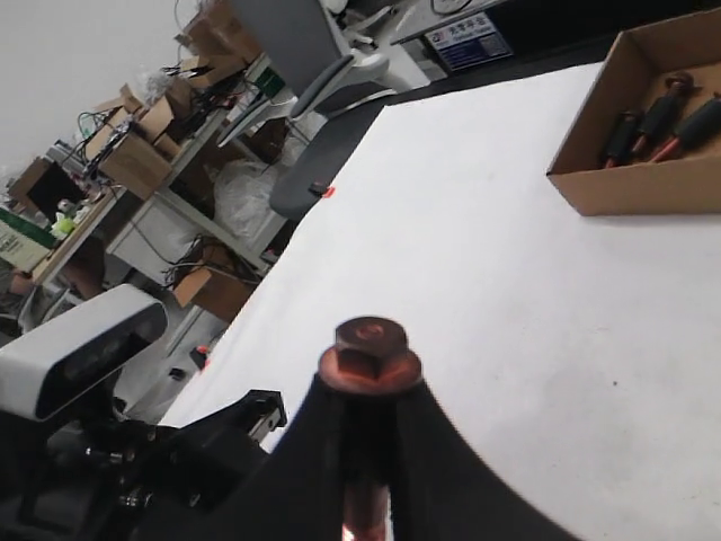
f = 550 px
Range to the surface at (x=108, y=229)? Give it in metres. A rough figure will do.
Approx. 2.63 m

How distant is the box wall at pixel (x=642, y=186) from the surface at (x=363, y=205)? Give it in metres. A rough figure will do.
Approx. 0.37 m

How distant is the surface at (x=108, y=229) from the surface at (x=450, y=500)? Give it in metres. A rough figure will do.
Approx. 2.84 m

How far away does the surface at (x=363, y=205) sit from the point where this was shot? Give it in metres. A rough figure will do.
Approx. 0.68 m

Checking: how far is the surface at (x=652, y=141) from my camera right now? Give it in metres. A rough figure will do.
Approx. 0.40 m

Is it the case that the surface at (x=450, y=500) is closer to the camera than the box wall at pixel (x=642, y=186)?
Yes

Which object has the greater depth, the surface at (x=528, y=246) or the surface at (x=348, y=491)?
The surface at (x=528, y=246)

